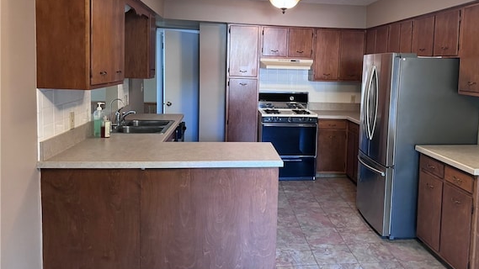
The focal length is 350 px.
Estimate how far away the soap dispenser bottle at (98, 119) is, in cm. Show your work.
Edges: (98, 101), (97, 137)
Actual span ≈ 30.3 cm
Span in pixels = √((98 − 97)² + (137 − 101)²) = 36 px
Depth = focal length × actual span ÷ span in pixels = 350 × 30.3 ÷ 36 = 294.6 cm
